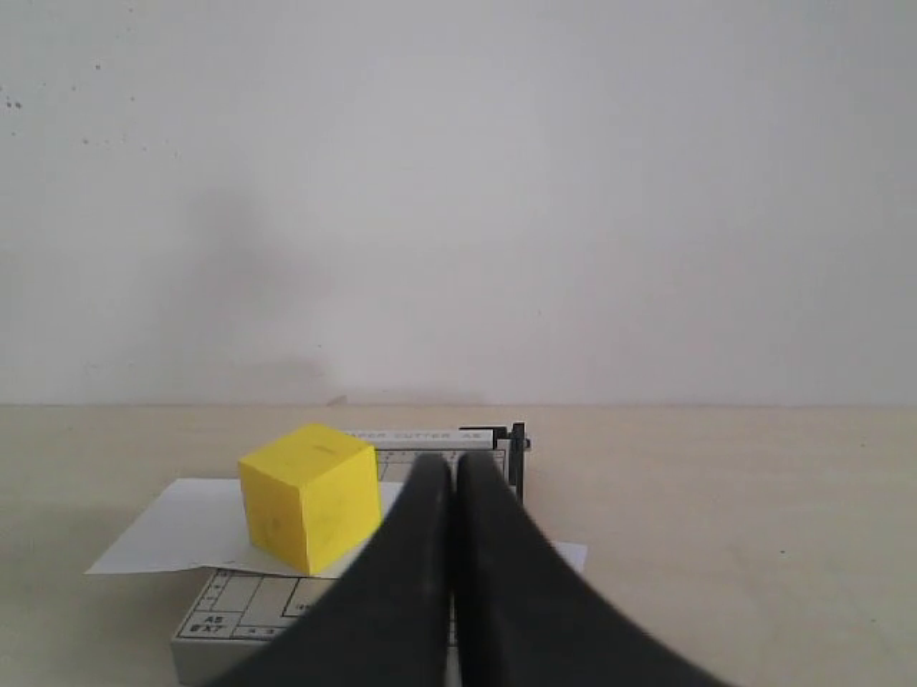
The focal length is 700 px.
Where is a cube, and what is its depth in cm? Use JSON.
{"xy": [310, 483], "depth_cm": 40.6}
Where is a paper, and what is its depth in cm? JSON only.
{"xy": [192, 528], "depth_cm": 47.7}
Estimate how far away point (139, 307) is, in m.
0.71
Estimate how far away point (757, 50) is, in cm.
57.0
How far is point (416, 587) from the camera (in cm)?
7.7
